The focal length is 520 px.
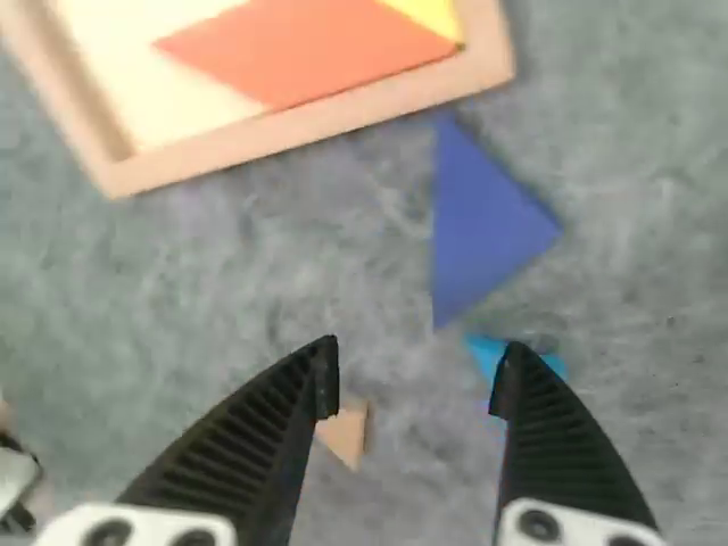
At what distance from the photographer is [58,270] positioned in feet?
0.61

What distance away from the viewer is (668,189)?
14.0cm

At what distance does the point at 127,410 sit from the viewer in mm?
219

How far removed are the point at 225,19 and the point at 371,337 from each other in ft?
0.35

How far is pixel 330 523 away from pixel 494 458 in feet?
0.28

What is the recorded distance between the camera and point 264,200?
0.16 meters

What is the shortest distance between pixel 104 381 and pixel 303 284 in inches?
4.01

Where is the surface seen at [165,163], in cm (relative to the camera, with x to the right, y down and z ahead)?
(-5.6, -3.0, 15.0)

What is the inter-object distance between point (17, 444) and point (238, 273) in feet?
0.52

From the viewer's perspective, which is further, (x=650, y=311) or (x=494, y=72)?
(x=650, y=311)

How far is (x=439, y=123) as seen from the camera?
0.14m

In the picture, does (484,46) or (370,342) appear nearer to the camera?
(484,46)

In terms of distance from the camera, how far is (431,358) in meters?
0.18

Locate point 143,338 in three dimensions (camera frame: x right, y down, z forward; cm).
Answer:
(-8.1, 2.7, 19.6)

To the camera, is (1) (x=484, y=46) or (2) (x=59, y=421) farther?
(2) (x=59, y=421)

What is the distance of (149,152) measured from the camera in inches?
5.88

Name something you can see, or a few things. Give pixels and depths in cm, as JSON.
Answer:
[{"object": "blue triangle", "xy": [484, 228], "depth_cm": 15.0}]

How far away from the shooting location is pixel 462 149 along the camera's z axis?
14.1cm
